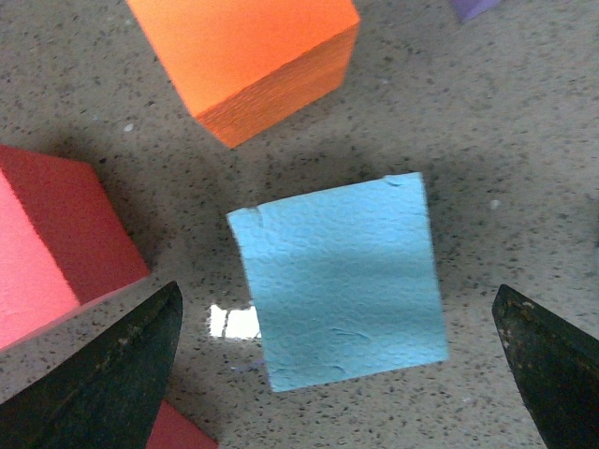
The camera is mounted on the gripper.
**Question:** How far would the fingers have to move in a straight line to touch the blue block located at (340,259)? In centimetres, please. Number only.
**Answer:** 1.6

